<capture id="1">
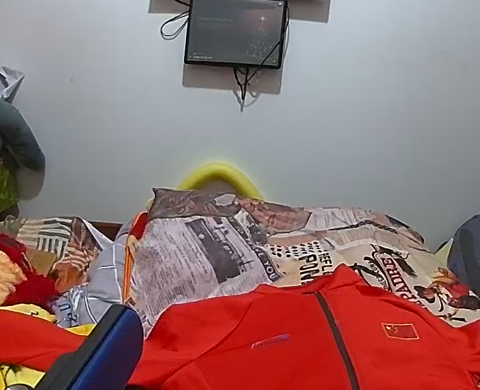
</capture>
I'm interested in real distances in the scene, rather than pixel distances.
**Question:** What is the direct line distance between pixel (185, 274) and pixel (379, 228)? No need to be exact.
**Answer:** 50 cm

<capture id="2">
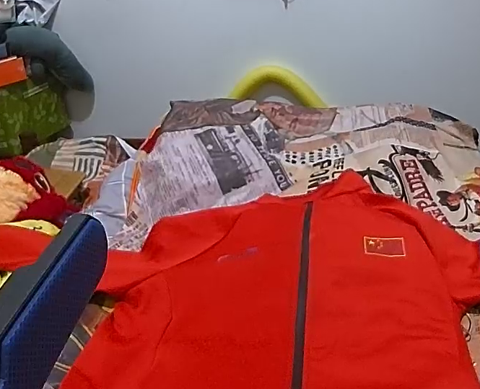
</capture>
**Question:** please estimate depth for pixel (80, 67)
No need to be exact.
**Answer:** 182 cm

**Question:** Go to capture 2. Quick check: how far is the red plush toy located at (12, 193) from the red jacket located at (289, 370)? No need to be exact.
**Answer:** 68 cm

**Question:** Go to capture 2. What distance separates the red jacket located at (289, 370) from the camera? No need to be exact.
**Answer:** 43 cm

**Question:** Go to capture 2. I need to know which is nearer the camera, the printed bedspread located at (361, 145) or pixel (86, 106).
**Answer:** the printed bedspread located at (361, 145)

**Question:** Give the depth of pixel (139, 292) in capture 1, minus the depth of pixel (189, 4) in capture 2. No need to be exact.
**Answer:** -89 cm

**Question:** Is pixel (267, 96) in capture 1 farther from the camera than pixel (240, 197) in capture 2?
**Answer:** yes

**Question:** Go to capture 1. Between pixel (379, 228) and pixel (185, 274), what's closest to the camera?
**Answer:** pixel (185, 274)

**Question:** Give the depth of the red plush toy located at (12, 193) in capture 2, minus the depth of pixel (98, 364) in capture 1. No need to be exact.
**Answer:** 74 cm

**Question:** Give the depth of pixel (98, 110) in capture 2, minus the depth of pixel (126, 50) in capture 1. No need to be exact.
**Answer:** 37 cm

